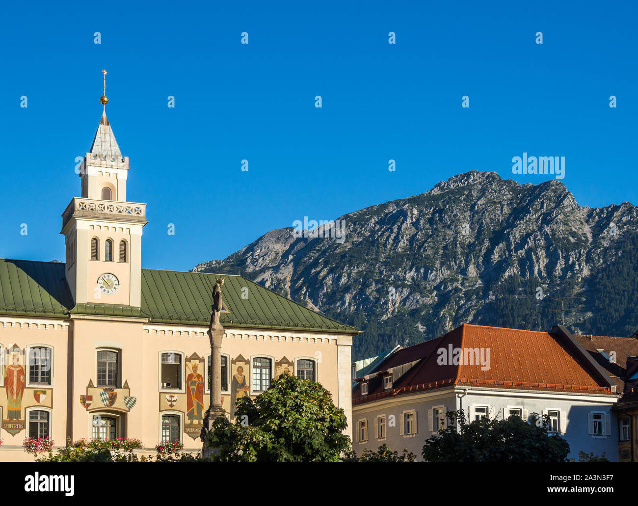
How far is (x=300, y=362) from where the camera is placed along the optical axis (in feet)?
207

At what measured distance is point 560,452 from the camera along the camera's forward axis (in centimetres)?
3744

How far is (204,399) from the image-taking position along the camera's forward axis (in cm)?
5966

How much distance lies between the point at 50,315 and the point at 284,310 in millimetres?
16270

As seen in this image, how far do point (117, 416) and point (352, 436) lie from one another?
2335cm

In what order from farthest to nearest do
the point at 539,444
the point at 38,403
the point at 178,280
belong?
the point at 178,280 → the point at 38,403 → the point at 539,444

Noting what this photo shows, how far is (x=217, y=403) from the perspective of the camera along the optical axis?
4481 cm

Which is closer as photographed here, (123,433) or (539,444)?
(539,444)

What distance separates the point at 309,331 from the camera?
6362cm

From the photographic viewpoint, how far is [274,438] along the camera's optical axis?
37.8 meters

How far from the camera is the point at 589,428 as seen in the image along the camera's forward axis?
68688 millimetres

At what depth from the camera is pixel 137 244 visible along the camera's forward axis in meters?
61.3

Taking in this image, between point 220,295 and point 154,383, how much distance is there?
14283mm

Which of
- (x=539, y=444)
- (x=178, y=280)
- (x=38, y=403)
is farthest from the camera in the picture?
(x=178, y=280)

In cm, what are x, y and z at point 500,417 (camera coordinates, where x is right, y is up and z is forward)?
(1321, -1195, 6694)

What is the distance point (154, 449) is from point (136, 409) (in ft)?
9.08

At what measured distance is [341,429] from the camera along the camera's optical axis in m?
40.4

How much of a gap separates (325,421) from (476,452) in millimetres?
6552

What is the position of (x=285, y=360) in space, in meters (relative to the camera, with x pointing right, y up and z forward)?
(-2.25, -7.29, 62.47)

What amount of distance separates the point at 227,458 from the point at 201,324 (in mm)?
23595

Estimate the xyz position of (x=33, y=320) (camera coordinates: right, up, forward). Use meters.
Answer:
(-17.77, -4.22, 57.34)

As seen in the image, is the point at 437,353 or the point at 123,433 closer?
the point at 123,433
